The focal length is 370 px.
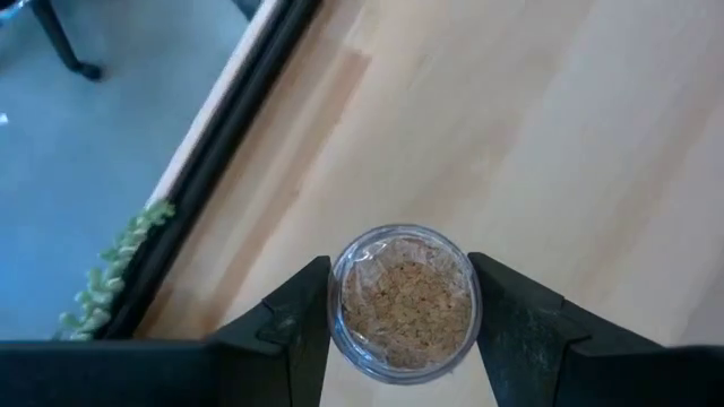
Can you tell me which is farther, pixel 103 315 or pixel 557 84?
pixel 103 315

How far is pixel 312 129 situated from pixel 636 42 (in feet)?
0.669

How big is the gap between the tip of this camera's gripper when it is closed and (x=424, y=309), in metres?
0.024

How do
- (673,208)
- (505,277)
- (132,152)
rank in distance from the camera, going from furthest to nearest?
1. (132,152)
2. (673,208)
3. (505,277)

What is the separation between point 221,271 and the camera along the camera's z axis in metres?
0.271

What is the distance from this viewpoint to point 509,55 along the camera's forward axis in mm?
212

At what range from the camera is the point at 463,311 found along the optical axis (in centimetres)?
8.7

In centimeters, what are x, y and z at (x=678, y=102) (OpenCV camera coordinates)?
(17.4, -5.8, 20.1)

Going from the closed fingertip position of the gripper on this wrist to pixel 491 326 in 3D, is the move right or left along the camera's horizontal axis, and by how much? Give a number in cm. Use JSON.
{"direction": "right", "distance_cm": 2.0}

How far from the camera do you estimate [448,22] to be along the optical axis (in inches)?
8.67

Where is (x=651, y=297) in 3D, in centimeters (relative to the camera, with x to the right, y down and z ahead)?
(15.7, 5.0, 19.9)

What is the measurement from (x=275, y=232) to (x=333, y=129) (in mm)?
85

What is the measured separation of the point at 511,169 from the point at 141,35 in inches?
51.54

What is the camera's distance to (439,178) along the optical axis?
21.3 cm

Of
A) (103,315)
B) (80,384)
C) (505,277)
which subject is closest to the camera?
(80,384)

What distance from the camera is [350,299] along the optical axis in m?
0.088

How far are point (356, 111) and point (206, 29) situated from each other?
3.556 feet

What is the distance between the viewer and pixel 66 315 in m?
0.233

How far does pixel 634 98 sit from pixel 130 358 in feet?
0.832

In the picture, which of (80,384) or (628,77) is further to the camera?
(628,77)

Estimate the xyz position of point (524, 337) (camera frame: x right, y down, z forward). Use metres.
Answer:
(0.031, 0.026, 0.071)

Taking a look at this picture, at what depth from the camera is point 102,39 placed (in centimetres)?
114.1

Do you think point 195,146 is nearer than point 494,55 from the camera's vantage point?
No

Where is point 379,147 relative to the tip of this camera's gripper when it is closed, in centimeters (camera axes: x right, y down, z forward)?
(-0.1, -5.4, 10.9)

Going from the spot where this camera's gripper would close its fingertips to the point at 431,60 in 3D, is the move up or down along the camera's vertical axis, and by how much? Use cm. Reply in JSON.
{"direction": "up", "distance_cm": 10.6}

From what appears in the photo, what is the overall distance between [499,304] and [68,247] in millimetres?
1431

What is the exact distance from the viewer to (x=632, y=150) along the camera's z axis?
20.2cm
